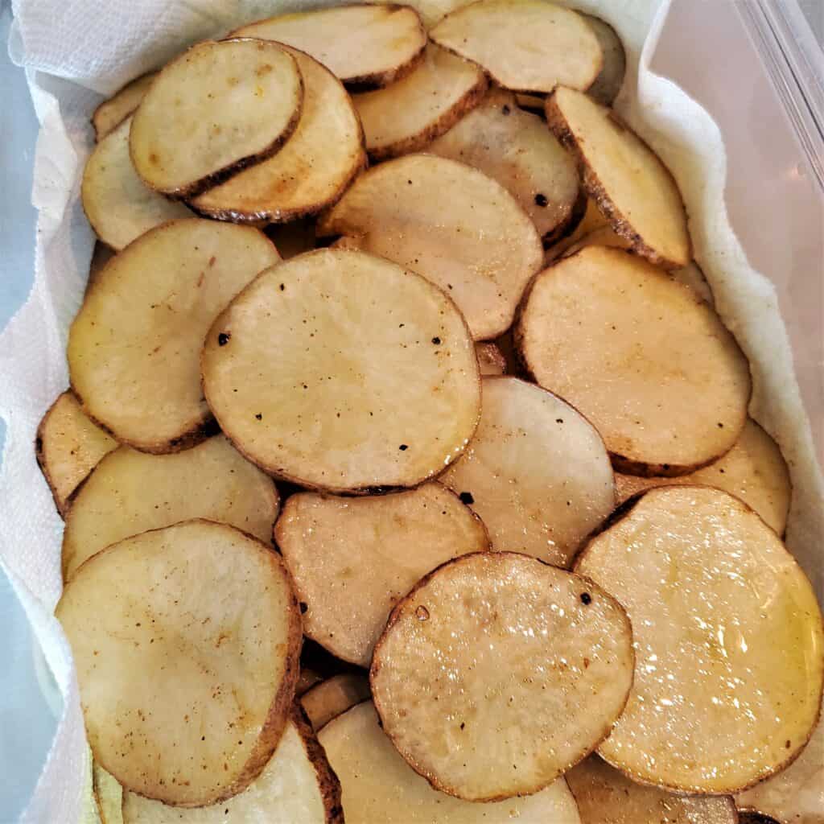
Would you say the potato slice round shape located at (x=184, y=659) or the spot at (x=603, y=156) is farther from the camera?
The spot at (x=603, y=156)

Checking: how far is the spot at (x=224, y=133) from my camera right now? (in inches)
Roughly 12.1in

What is the distance between the potato slice round shape located at (x=184, y=659) and the spot at (x=603, y=156), measured point to point? (in inches)
Roughly 6.9in

Is the spot at (x=330, y=691) more than 30in from where the picture was taken? Yes or no?
No

i need the depth for the spot at (x=653, y=624)
(in inches)
Roughly 11.0in

